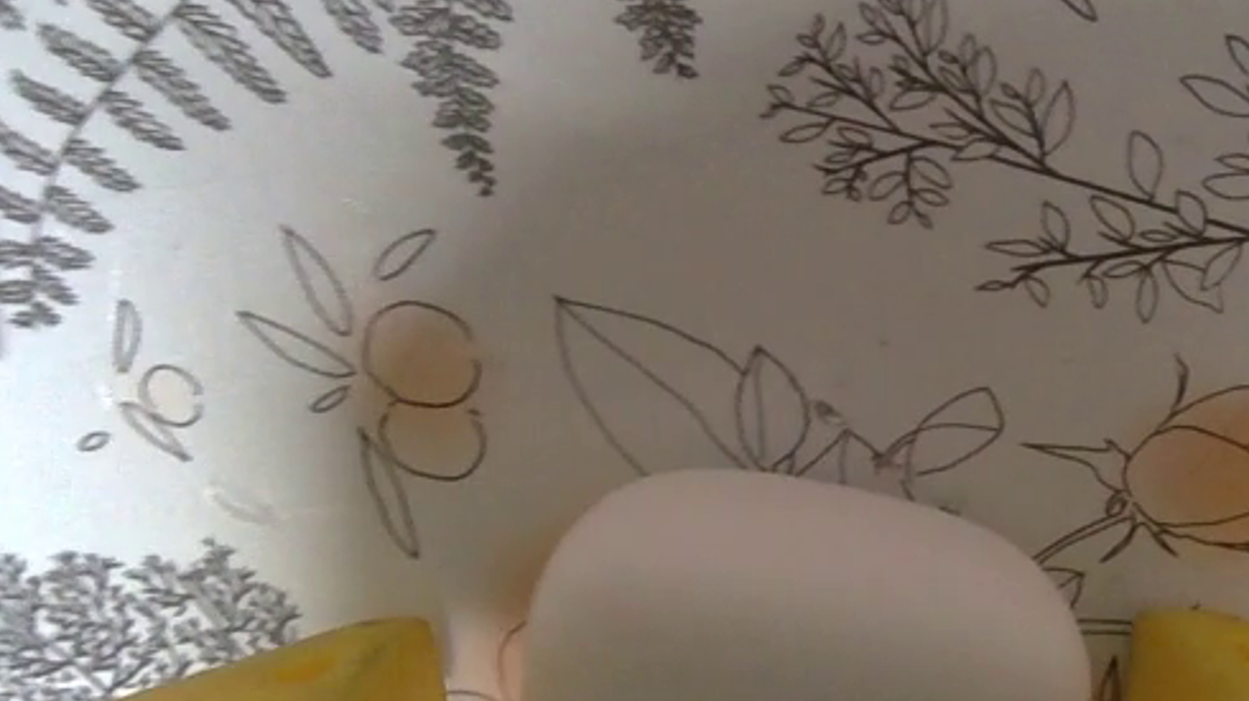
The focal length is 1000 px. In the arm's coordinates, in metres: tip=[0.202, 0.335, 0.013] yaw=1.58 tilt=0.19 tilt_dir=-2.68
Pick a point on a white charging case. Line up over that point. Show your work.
White charging case: pixel (796, 686)
Going straight down, the gripper lands at: (784, 658)
Error right in the image ≈ 0.002 m
Error up in the image ≈ 0.011 m, ignoring height (the point only appears below the landing spot because of the viewpoint)
Image right, in the arm's axes = (cos(yaw), sin(yaw)) = (cos(1.58), sin(1.58)) = (-0.009, 1.000)
Image up, in the arm's axes = (-sin(yaw), cos(yaw)) = (-1.000, -0.009)
Move = error right × image right + error up × image up = 0.002 × (-0.009, 1.000) + 0.011 × (-1.000, -0.009) = (-0.011, 0.002) m
Target = tip + move = (0.202, 0.335) + (-0.011, 0.002) = (0.191, 0.337) m
Distance to move = √((-0.011)² + 0.002²) = 0.011 m
Lined up already (within 0.02 m)? 0.011 < 0.02, so yes
